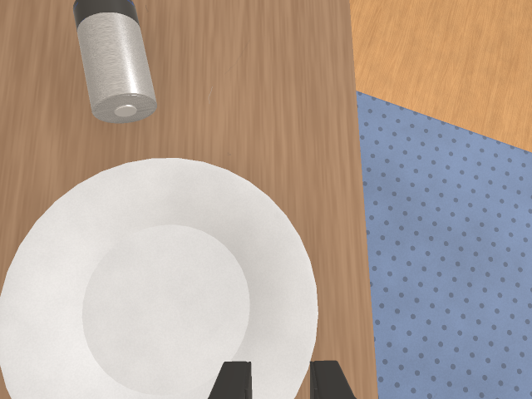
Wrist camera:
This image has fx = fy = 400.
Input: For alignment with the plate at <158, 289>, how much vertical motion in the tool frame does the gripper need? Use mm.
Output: up 7mm
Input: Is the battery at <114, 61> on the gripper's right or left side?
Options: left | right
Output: left
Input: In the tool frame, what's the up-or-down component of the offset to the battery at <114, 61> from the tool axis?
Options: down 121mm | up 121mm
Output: up 121mm
